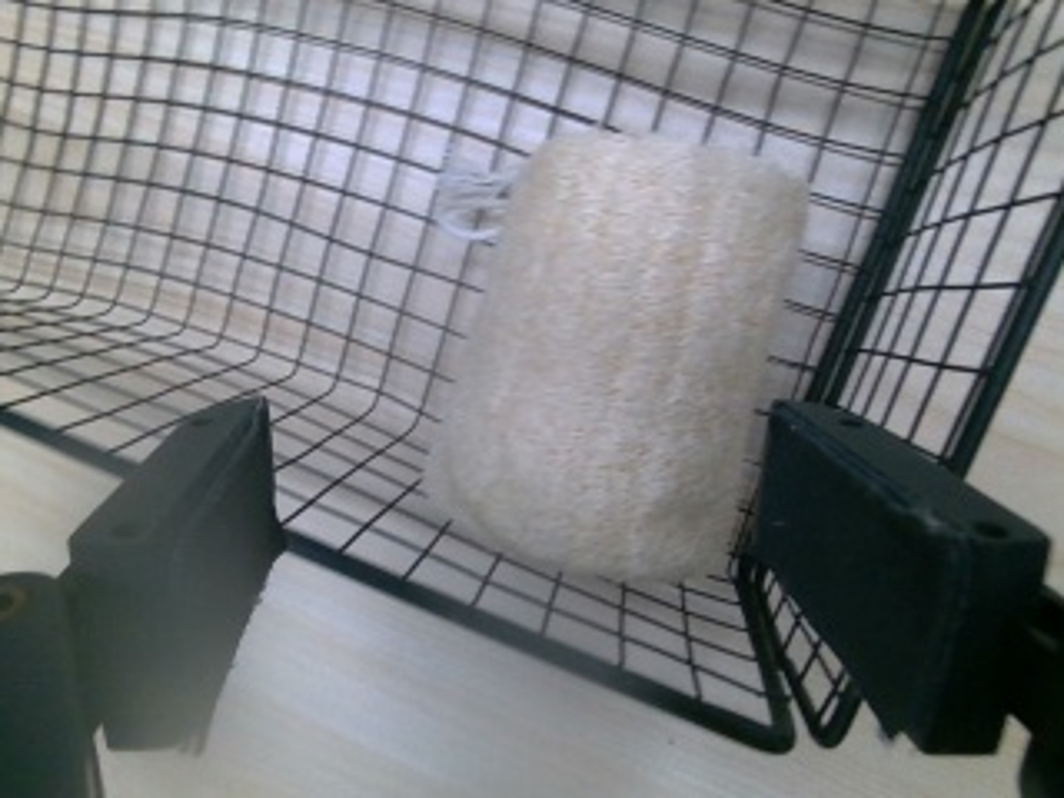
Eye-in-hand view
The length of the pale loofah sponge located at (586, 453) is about 7.9 cm.
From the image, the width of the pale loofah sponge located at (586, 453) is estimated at 5.3 cm.
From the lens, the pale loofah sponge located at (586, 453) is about 12.8 cm away.
